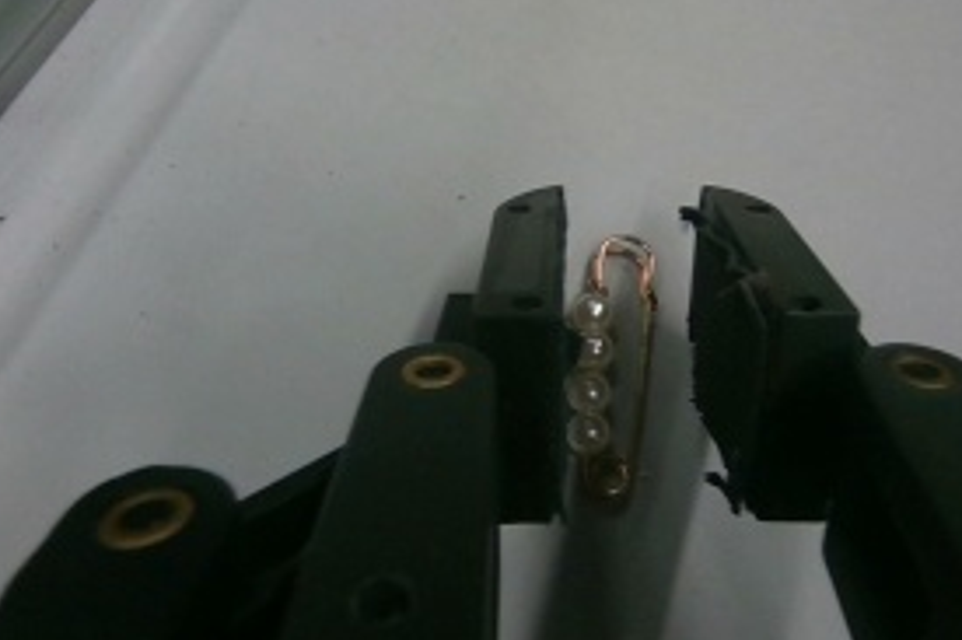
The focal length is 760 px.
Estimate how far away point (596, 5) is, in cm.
14.3
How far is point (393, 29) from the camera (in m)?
0.135
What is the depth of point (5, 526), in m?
0.091
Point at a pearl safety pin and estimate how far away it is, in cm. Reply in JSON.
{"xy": [606, 466], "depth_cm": 10.2}
